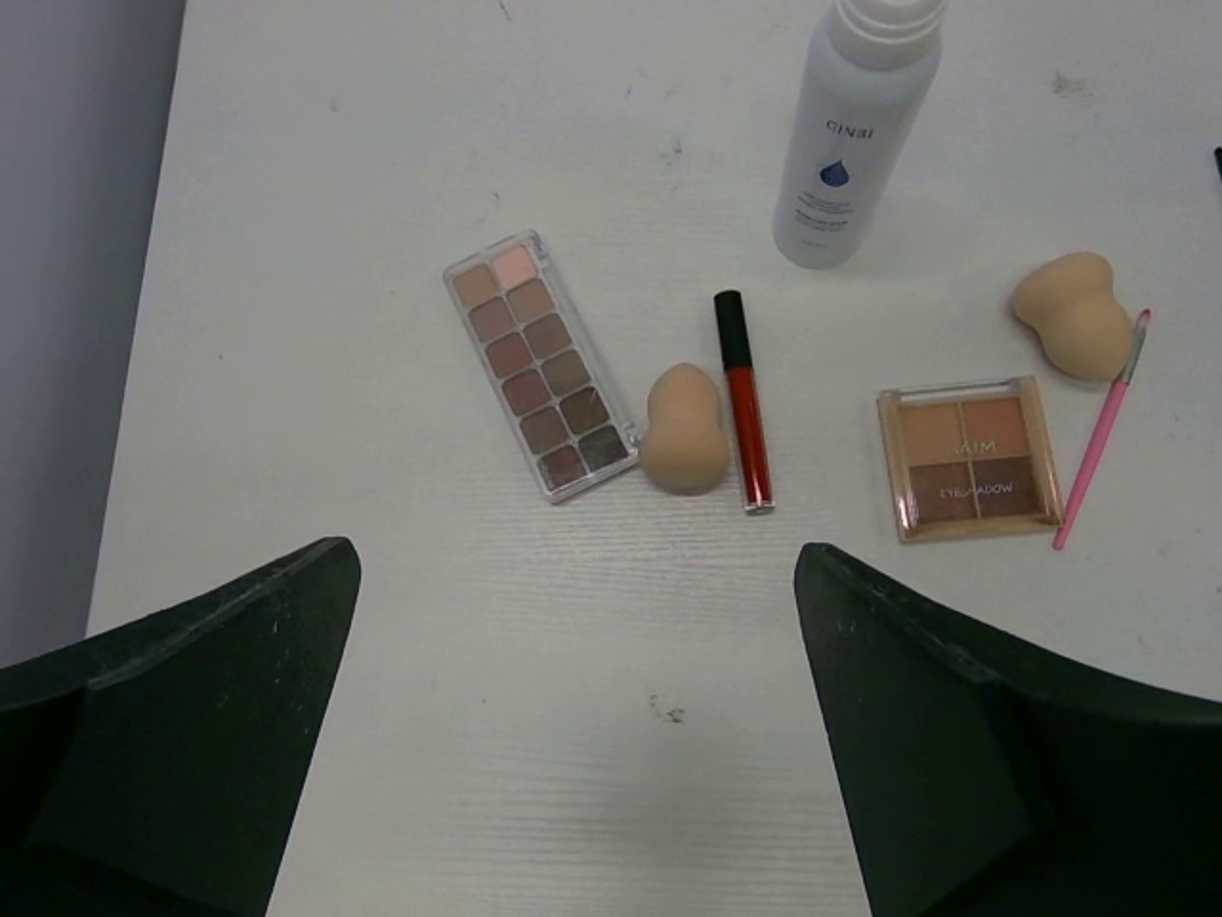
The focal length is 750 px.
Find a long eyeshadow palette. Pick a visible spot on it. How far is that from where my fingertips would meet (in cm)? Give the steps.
Where the fingertips would meet: pixel (575, 556), depth ~ 14.9 cm
Long eyeshadow palette: pixel (541, 363), depth ~ 35.6 cm
Ahead = object depth - fingertip depth = 35.6 - 14.9 = 20.7 cm
Right of the fingertips ~ -2.4 cm
Down from the fingertips ~ -6.8 cm
Distance = sqrt(ahead**2 + right**2 + down**2) = sqrt(20.7**2 + (-2.4)**2 + (-6.8)**2) = 21.9 cm
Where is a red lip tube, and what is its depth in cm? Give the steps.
Location: (743, 398)
Opposite edges: (726, 291), (761, 511)
Size in pixels = sqrt((761 - 726)**2 + (511 - 291)**2) = 223 px
True size ~ 10.3 cm
Distance = focal length * true size / size in pixels = 750 * 10.3 / 223 = 34.6 cm
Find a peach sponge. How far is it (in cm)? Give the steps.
Location: (682, 430)
Opposite edges: (679, 493), (695, 366)
Size in pixels = sqrt((695 - 679)**2 + (493 - 366)**2) = 128 px
True size ~ 5.6 cm
Distance = focal length * true size / size in pixels = 750 * 5.6 / 128 = 32.8 cm
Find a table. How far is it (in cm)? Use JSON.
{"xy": [382, 115], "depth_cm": 40.1}
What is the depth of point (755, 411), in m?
0.334
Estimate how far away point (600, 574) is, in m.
0.335
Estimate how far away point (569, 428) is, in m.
0.347
